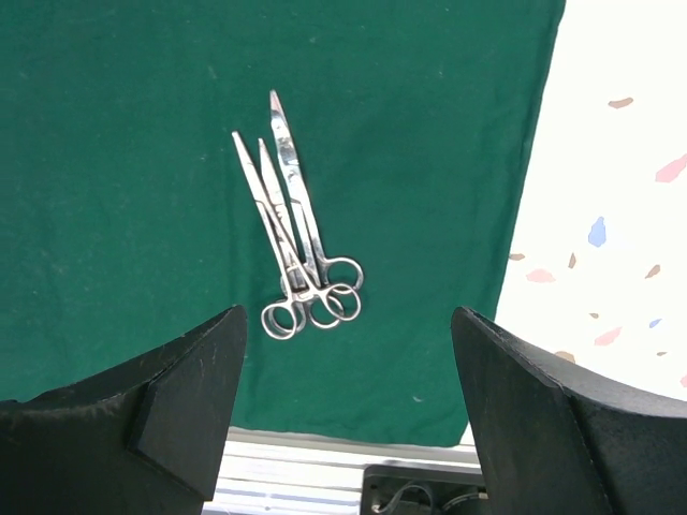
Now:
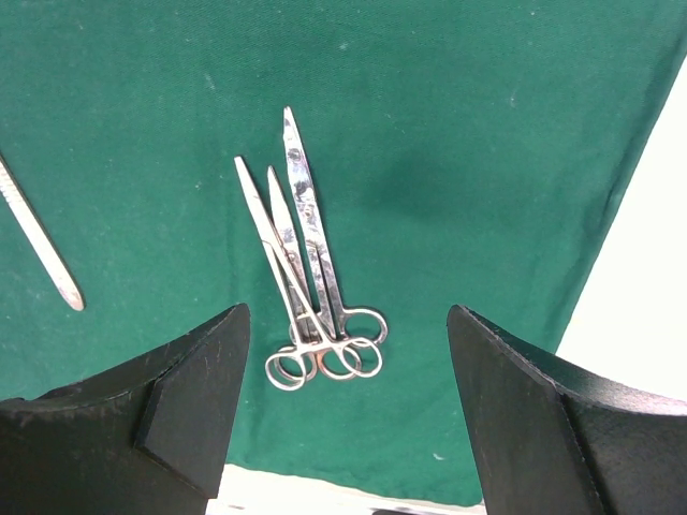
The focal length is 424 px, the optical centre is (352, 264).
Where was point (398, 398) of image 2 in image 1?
[378, 342]
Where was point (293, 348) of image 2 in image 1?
[285, 299]
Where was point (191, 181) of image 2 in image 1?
[197, 155]
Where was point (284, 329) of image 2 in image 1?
[277, 284]
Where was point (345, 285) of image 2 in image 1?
[325, 237]
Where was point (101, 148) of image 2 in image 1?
[124, 132]
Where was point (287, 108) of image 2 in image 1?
[272, 91]
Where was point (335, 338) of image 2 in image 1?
[320, 287]
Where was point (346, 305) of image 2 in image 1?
[327, 255]
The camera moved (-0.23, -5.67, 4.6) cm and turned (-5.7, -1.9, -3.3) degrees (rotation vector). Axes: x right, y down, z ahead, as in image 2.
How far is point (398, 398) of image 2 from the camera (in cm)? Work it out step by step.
Match in image 1: (378, 342)
Lens distortion: small
With the camera's turn undone = (378, 342) rotated by (5.7, 1.9, 3.3) degrees = (388, 301)
Shift in y = 301 − 398 = -97 px
Pixels from centre = 301 − 264 = 37 px
Depth = (focal length × move down − pixels from centre × move ahead) ÷ shift = (424 × (-5.67) − 37 × 4.6) ÷ (-97) = (-2404.08 − 170.2) ÷ (-97) = -2574.28 ÷ (-97) = 26.5 cm
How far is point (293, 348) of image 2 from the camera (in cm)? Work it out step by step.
Match in image 1: (285, 299)
Lens distortion: small
With the camera's turn undone = (285, 299) rotated by (5.7, 1.9, 3.3) degrees = (299, 253)
Shift in y = 253 − 348 = -95 px
Pixels from centre = 253 − 264 = -11 px
Depth = (focal length × move down − pixels from centre × move ahead) ÷ shift = (424 × (-5.67) − (-11) × 4.6) ÷ (-95) = (-2404.08 − (-50.6)) ÷ (-95) = -2353.48 ÷ (-95) = 24.8 cm
